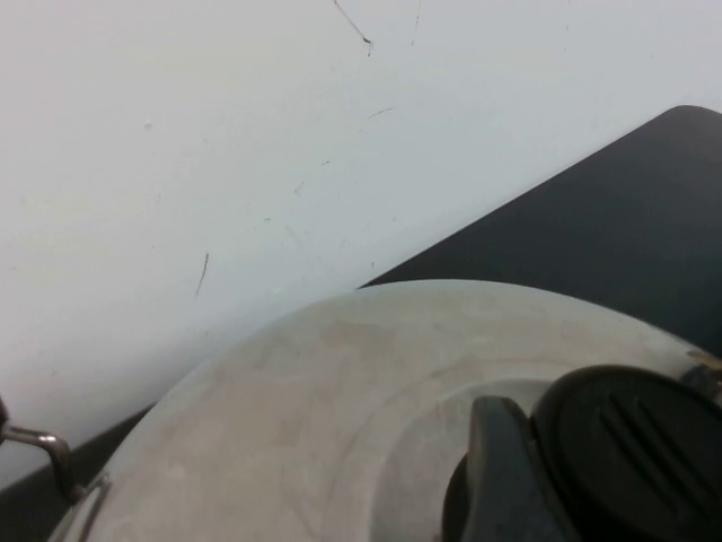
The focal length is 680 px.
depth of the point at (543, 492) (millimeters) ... 81
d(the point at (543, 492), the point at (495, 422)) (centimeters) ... 1.9
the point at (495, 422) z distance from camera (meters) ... 0.100
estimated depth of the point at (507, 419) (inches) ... 4.0
